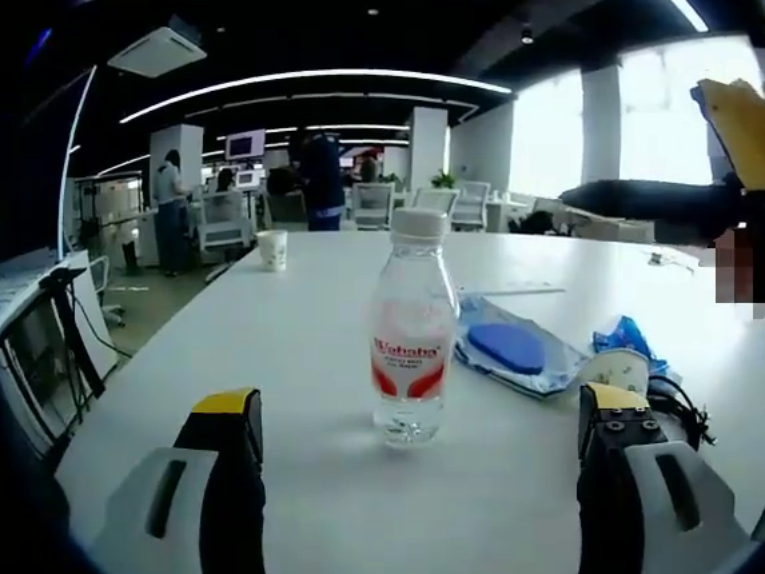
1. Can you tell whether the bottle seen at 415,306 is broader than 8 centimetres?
No
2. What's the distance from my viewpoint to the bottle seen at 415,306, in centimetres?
15.4 centimetres.
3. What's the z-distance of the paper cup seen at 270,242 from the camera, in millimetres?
Roughly 553 millimetres.
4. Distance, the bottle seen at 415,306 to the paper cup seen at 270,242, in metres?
Looks like 0.508 metres.
